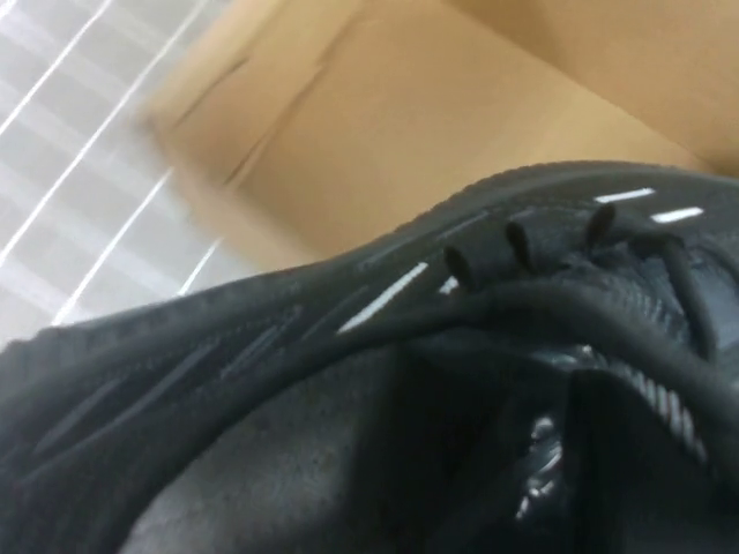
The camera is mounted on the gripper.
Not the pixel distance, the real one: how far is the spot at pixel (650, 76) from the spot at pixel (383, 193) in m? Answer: 0.164 m
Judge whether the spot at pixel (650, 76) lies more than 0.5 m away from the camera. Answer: No
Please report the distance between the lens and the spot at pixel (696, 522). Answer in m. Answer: 0.070 m
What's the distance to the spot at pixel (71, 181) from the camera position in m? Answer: 0.411 m
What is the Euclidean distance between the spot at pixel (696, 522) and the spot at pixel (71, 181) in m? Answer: 0.406 m
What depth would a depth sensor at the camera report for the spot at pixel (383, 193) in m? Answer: 0.416 m
